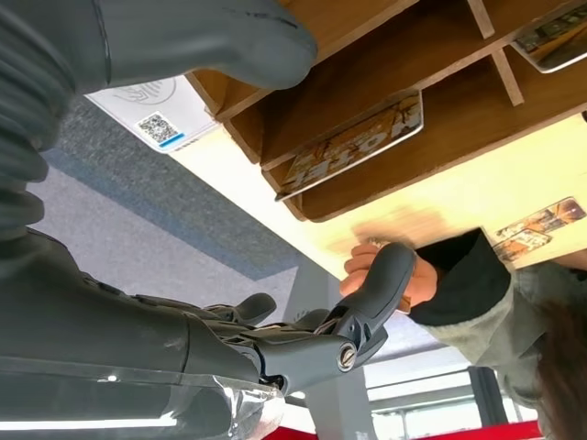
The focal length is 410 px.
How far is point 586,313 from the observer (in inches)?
25.18

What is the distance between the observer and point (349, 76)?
7.41 inches

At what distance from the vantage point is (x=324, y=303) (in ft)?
4.40

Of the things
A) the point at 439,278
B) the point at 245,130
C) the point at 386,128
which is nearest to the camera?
the point at 386,128

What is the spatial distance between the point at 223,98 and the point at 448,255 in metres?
0.43

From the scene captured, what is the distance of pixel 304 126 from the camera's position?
192mm

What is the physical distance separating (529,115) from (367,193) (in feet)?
0.24

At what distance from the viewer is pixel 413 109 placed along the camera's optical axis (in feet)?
0.48

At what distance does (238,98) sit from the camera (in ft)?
0.60

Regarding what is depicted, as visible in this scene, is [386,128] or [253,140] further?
[253,140]

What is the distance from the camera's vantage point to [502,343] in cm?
61.8

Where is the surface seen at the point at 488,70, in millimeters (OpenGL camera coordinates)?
(85, 65, -172)

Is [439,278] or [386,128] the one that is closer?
[386,128]

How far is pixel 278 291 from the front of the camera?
2242 millimetres

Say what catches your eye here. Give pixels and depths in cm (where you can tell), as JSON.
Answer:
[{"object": "white QR-coded card", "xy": [159, 115]}, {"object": "card printed HOTEL", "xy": [351, 145], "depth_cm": 15.7}]

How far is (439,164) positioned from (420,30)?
0.192 feet

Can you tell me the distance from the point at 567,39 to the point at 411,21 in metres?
0.08

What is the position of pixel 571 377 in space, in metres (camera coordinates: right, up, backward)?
(0.416, -0.236, -0.584)
